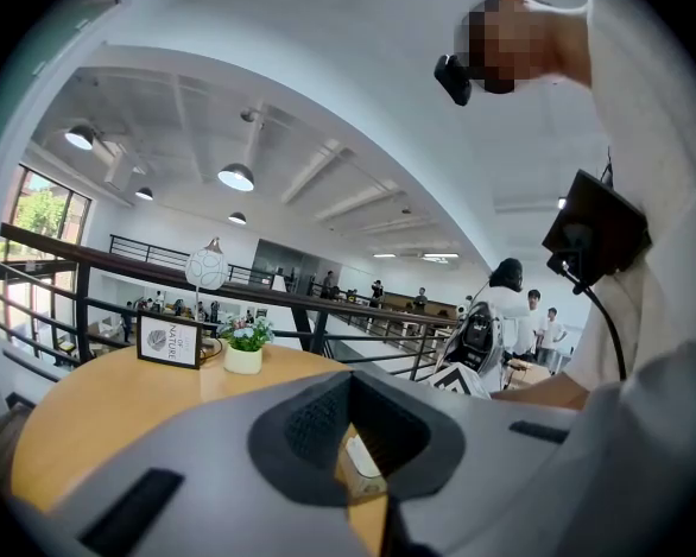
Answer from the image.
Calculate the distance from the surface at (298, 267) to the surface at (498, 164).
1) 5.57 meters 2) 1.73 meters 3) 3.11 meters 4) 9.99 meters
1)
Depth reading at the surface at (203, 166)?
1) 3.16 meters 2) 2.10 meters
1)
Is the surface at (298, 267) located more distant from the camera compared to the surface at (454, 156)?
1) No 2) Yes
2)
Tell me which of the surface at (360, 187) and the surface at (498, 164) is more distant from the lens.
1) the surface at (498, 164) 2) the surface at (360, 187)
2)
